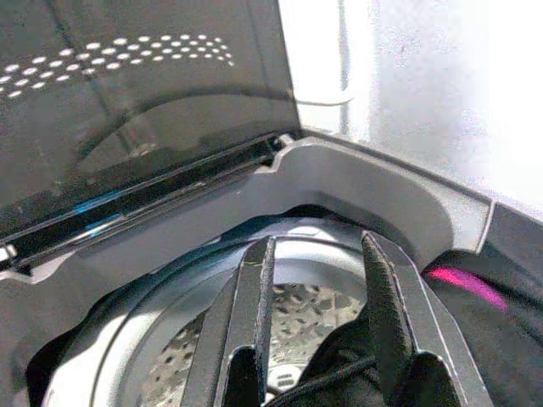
Input: Report the point-to-point distance between the surface at [417, 242] and the surface at [463, 223]. Reply in plain English.
Output: Somewhere around 6 centimetres.
Input: From the surface at [473, 19], how far is the surface at [310, 275]? Reply in plain English.
Output: My estimate is 52 centimetres.
Input: Q: distance between the surface at [146, 376] and the surface at [46, 170]? Reply in plain English.
Output: Around 28 centimetres, point to point.
Input: Give me the depth of the surface at [287, 162]. Reply in plain English.
Output: I'd estimate 46 centimetres.
